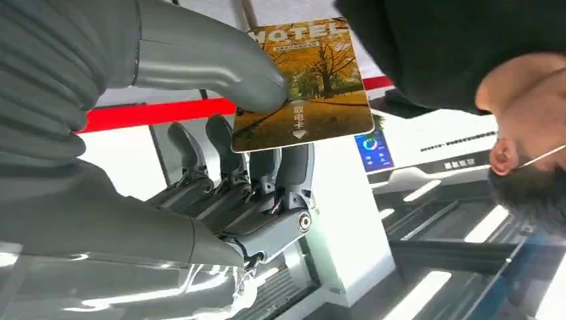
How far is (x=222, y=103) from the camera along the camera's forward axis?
0.765 meters

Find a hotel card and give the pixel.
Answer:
(304, 83)
